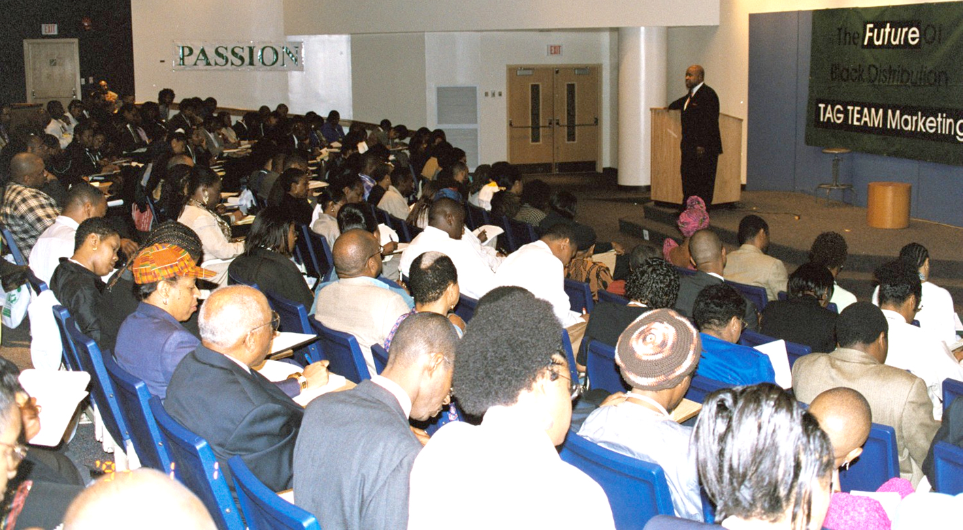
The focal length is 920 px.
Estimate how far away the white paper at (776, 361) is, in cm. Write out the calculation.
Endpoints: (771, 341), (784, 389)
Actual span ≈ 21.0 cm
Apparent span = √((784 − 771)² + (389 − 341)²) = 50 px
Depth = focal length × actual span ÷ apparent span = 920 × 21.0 ÷ 50 = 386.4 cm
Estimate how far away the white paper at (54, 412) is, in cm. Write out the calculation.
Endpoints: (54, 370), (54, 446)
Actual span ≈ 26.9 cm
Apparent span = 446 − 370 = 76 px
Depth = focal length × actual span ÷ apparent span = 920 × 26.9 ÷ 76 = 325.6 cm
